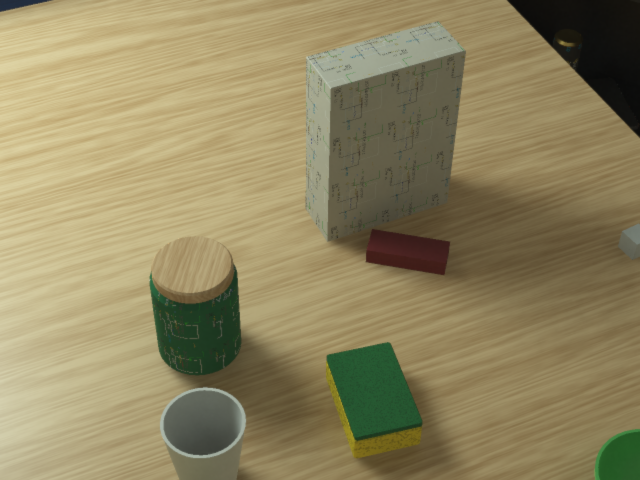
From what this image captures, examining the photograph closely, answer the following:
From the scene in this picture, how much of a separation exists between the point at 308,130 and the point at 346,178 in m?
0.07

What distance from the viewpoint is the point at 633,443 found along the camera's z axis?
3.603 feet

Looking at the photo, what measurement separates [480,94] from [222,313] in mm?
565

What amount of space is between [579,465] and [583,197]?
386 mm

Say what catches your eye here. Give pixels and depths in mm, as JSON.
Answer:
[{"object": "sponge", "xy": [373, 400], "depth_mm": 1119}, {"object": "jar", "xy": [196, 305], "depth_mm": 1106}]

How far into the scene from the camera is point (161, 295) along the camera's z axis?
111.4cm

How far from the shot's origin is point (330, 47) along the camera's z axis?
5.209 feet

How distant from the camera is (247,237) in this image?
132.6cm

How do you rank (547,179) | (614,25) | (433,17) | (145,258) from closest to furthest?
(145,258) < (547,179) < (433,17) < (614,25)

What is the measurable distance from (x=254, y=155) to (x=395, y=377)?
40.7 cm

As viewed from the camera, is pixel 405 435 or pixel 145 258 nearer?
pixel 405 435

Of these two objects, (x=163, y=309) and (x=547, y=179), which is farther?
(x=547, y=179)

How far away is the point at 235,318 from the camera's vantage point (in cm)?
115.5

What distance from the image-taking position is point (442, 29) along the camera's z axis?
1238mm

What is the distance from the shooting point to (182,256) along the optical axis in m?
1.13

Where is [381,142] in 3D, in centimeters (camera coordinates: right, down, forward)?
(6.7, -10.6, 124.9)

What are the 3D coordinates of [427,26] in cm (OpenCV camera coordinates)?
(11.6, -23.1, 124.1)

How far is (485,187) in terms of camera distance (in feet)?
4.56
